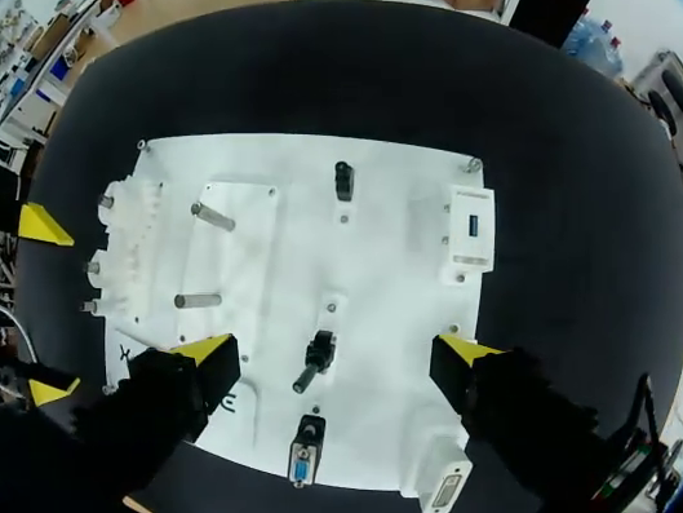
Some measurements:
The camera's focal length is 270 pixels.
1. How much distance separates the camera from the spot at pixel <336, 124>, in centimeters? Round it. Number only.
19
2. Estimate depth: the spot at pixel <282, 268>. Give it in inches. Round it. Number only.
7
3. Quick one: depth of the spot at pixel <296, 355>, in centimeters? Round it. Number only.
16
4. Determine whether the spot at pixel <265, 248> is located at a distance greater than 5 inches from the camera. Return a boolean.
true
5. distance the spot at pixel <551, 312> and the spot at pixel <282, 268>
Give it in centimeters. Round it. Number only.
20
